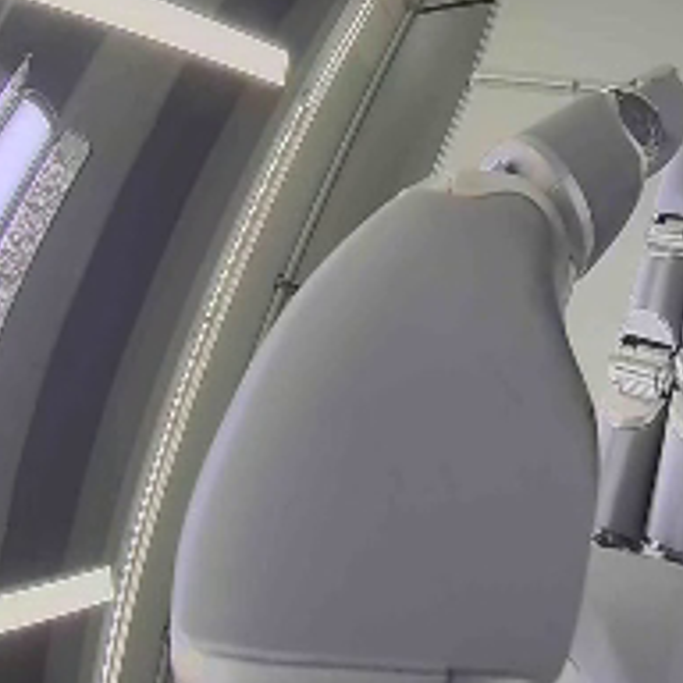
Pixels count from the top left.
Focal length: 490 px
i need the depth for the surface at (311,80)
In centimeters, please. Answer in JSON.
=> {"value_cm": 166.2}
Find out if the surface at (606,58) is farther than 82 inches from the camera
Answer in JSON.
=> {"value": false}
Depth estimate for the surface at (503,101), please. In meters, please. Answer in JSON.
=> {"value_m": 1.180}
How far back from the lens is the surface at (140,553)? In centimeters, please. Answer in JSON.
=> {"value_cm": 149.4}
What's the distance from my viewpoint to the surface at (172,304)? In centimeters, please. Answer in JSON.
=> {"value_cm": 157.9}
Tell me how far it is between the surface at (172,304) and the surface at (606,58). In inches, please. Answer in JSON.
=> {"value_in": 55.2}
